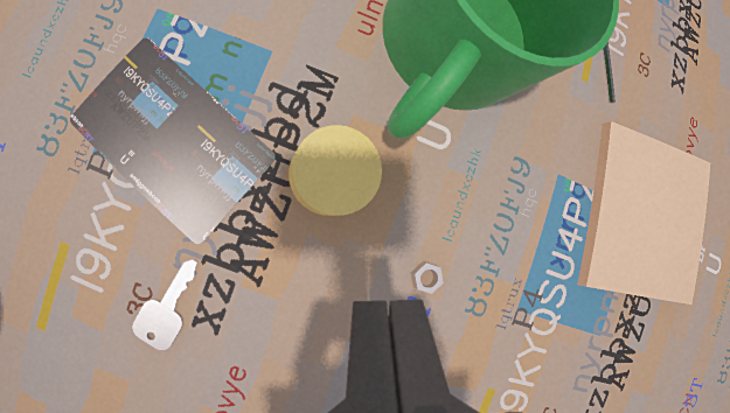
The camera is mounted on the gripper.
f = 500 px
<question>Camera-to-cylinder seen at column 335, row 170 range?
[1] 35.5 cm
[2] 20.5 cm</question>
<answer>2</answer>
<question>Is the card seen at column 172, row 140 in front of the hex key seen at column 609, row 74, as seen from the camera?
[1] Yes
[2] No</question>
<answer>1</answer>
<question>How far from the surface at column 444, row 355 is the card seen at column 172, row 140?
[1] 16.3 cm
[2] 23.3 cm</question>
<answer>1</answer>
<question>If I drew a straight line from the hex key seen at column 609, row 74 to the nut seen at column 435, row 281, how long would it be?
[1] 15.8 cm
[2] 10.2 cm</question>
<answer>1</answer>
